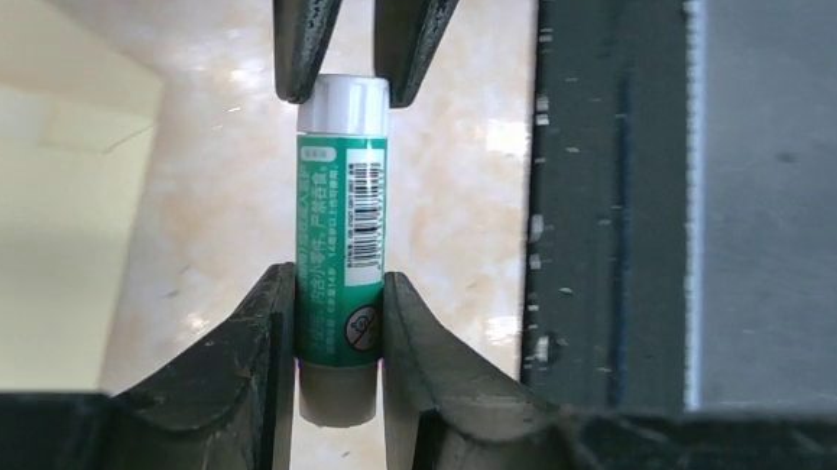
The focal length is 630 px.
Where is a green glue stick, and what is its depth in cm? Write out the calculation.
Position in the image: (341, 116)
Endpoints: (333, 427), (345, 76)
Size in pixels = sqrt((345 - 333)^2 + (427 - 76)^2) = 351 px
Physical size ≈ 7.2 cm
Distance from the camera = focal length * physical size / size in pixels = 630 * 7.2 / 351 = 12.9 cm
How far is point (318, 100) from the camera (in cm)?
12.4
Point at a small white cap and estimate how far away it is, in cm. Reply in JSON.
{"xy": [337, 388], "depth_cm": 12.9}
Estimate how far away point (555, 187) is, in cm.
33.7
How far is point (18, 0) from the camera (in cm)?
23.5
